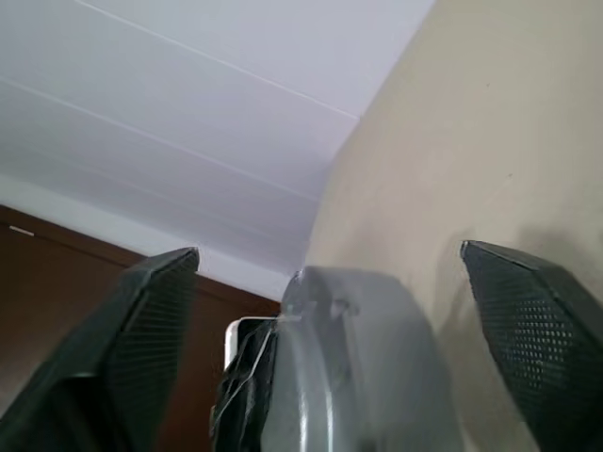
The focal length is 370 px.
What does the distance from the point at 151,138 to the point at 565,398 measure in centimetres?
99.4

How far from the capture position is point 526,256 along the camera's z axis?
3.21 inches

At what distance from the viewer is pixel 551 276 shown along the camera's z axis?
0.069 meters

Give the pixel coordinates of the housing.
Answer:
(363, 368)

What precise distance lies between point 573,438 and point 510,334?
21 mm

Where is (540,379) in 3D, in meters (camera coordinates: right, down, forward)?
(0.045, 0.029, 0.068)

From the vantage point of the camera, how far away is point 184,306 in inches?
3.51

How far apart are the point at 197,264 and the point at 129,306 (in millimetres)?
36

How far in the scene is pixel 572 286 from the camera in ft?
0.217

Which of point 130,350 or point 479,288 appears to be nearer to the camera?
point 130,350

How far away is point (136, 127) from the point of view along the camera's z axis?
0.916 metres

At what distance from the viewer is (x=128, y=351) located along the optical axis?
63 mm

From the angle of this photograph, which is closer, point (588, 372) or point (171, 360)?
point (588, 372)

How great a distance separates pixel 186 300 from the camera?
9.1 cm

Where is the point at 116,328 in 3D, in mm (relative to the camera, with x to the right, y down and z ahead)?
(-30, 17, 61)

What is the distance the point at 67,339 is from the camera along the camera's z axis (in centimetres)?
6.0
